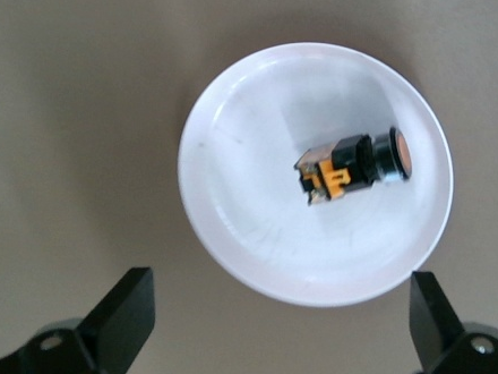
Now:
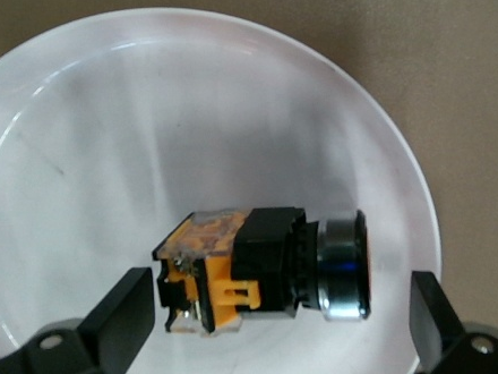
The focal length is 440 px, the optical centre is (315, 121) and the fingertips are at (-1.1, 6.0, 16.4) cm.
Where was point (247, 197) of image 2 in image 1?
[336, 133]
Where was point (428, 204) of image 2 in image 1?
[433, 119]
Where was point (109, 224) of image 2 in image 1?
[268, 163]
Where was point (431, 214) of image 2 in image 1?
[437, 124]
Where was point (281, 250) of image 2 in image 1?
[354, 152]
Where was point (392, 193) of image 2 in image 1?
[414, 115]
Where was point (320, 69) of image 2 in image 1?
[358, 58]
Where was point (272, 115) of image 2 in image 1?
[339, 87]
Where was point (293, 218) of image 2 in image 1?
[360, 137]
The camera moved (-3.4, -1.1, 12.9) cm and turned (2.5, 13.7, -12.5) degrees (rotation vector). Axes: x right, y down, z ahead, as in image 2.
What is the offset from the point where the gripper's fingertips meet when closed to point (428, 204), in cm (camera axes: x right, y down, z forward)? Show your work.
In image 1: (433, 119)
Lens distortion: small
Without the rotation = (433, 119) rotated by (-2.5, -13.7, 12.5) degrees = (322, 151)
Shift in x = 322 - 428 = -106 px
Pixels from centre = 322 - 315 = 7 px
Depth = (focal length × move right - pixels from centre × move ahead) / shift = (440 × (-3.4) - 7 × 12.9) / (-106) = (-1496 - 90.3) / (-106) = -1586.3 / (-106) = 15.0 cm
Right of the camera = (x - centre x) × depth / focal length = (428 - 315) × 15.0 / 440 = 3.9 cm
Down from the camera = (y - centre y) × depth / focal length = (204 - 121) × 15.0 / 440 = 2.8 cm
From the fingertips = (right, down, depth) - fingertips = (3.9, 2.8, 15.0) - (-1.1, 6.0, 16.4) = (5.0, -3.2, -1.4) cm
Would closing now pinch that exact spot? no
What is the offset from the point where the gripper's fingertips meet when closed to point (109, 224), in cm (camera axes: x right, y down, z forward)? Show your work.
In image 1: (268, 163)
Lens distortion: small
Without the rotation = (268, 163) rotated by (-2.5, -13.7, 12.5) degrees = (146, 162)
Shift in y = 162 - 224 = -62 px
Pixels from centre = 162 - 121 = 41 px
Depth = (focal length × move down - pixels from centre × move ahead) / shift = (440 × (-1.1) - 41 × 12.9) / (-62) = (-484 - 528.9) / (-62) = -1012.9 / (-62) = 16.3 cm
Right of the camera = (x - centre x) × depth / focal length = (109 - 315) × 16.3 / 440 = -7.6 cm
Down from the camera = (y - centre y) × depth / focal length = (224 - 121) × 16.3 / 440 = 3.8 cm
From the fingertips = (right, down, depth) - fingertips = (-7.6, 3.8, 16.3) - (-1.1, 6.0, 16.4) = (-6.5, -2.2, -0.1) cm
Would closing now pinch that exact spot? no
